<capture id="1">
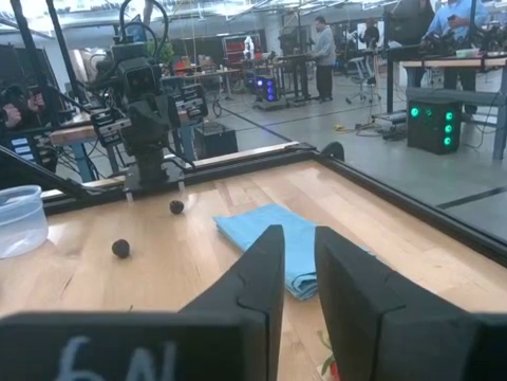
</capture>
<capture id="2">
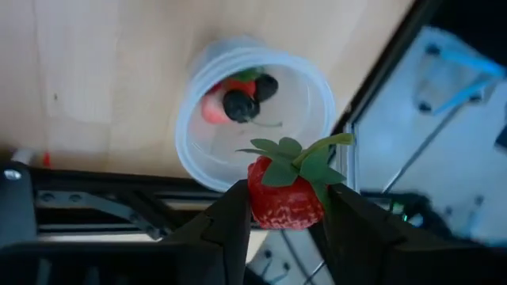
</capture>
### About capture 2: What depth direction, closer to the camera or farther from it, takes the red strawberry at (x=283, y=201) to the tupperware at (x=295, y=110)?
Farther

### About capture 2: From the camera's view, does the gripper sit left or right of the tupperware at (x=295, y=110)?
Left

